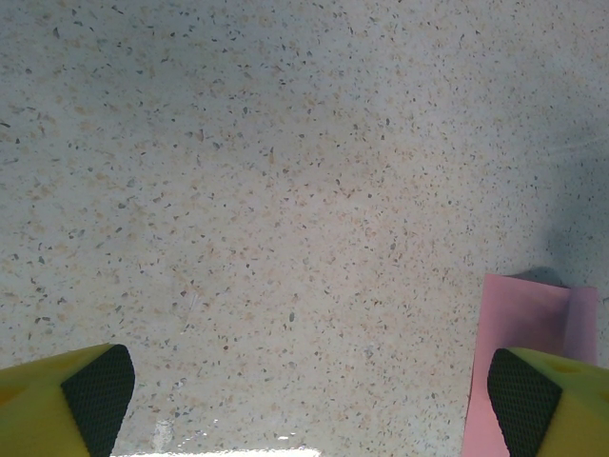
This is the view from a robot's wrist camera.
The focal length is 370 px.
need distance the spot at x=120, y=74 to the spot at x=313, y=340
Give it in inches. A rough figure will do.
About 7 inches.
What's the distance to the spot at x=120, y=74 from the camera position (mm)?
That's 174 millimetres.
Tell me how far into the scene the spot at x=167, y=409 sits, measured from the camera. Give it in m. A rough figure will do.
Looks like 0.19 metres.
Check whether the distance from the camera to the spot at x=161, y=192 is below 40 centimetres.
Yes.
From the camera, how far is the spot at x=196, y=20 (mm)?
Close to 190 millimetres.
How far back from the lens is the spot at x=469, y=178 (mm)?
Its depth is about 286 millimetres.
